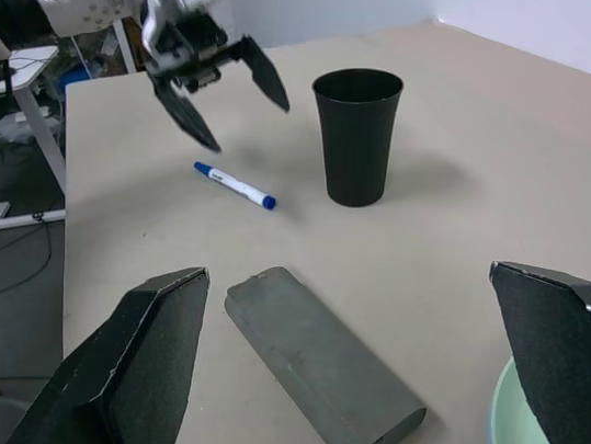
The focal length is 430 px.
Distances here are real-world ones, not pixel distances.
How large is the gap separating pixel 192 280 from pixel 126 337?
27 mm

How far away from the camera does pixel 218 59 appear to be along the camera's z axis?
1.246 feet

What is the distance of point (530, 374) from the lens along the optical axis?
8.4 centimetres

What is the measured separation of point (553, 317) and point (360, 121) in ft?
0.96

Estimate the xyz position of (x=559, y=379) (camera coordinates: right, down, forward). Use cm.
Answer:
(4.7, 2.8, 7.5)

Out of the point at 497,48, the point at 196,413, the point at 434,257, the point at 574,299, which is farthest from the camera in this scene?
the point at 497,48

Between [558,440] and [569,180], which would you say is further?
[569,180]

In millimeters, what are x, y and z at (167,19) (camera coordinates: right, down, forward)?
(-96, -153, 328)

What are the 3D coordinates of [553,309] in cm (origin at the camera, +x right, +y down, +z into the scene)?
(4.7, 1.6, 7.7)

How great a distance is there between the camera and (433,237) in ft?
1.19

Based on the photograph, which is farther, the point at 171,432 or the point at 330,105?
the point at 330,105

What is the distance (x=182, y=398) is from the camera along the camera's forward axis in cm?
8.5

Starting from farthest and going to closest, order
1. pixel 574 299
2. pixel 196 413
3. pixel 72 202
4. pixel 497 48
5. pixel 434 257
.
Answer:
pixel 497 48, pixel 72 202, pixel 434 257, pixel 196 413, pixel 574 299

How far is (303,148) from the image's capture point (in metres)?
0.49

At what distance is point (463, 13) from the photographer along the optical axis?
2.629ft

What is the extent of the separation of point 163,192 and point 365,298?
0.24 meters

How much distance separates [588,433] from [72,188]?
49.5 centimetres

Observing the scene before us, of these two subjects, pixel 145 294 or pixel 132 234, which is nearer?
pixel 145 294

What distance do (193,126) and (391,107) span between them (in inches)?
6.39

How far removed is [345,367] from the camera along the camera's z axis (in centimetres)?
25.2

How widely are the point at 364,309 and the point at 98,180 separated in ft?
1.08

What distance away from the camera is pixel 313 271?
34.1 centimetres

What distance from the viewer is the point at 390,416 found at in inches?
8.80
